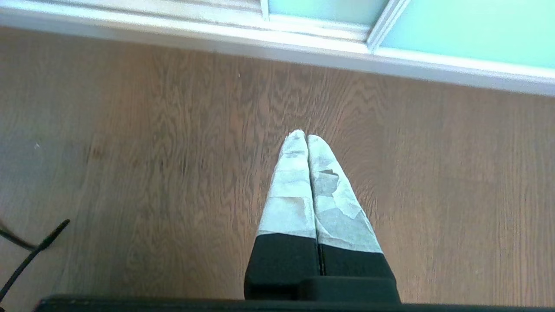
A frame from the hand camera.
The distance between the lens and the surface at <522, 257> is 616 mm.
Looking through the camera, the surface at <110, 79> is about 637 mm away.
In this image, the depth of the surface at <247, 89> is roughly 639 mm.
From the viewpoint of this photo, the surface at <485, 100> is 646 mm away.
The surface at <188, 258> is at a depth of 600 mm.
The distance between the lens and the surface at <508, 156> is 636 mm.
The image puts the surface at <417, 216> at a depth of 618 mm.
